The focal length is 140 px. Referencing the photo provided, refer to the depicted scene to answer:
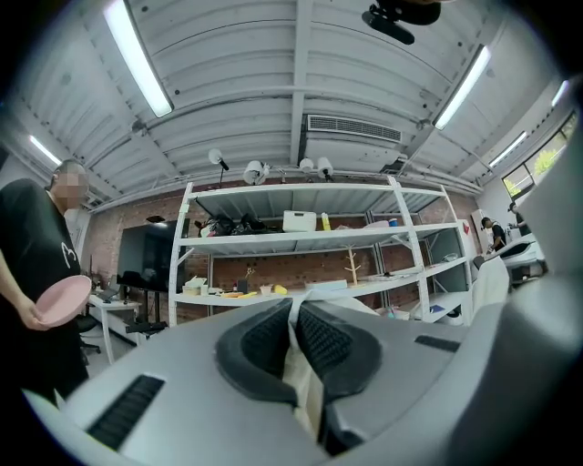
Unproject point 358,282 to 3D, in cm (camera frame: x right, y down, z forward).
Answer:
(70.9, 53.5, 133.8)

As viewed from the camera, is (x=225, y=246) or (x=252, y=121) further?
(x=252, y=121)

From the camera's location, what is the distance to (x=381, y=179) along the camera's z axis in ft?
6.30

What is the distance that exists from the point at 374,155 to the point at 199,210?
8.087 feet

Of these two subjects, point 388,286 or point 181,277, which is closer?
point 388,286

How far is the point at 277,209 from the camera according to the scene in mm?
1444

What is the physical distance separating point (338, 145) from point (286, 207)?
97.9 cm

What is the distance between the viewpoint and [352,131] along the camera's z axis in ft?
4.10

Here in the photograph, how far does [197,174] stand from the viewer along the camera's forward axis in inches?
66.29

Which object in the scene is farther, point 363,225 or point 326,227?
point 363,225

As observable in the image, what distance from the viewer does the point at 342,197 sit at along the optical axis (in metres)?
1.27

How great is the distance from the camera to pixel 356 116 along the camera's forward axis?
4.259 feet

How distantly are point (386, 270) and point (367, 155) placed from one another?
4.986ft

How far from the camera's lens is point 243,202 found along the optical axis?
4.069 feet

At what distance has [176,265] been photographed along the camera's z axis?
0.83m

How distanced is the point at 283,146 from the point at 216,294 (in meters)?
1.92

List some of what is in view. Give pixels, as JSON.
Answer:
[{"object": "cloth", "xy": [296, 378]}]

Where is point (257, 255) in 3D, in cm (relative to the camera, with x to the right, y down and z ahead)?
(-37.9, 24.9, 147.1)
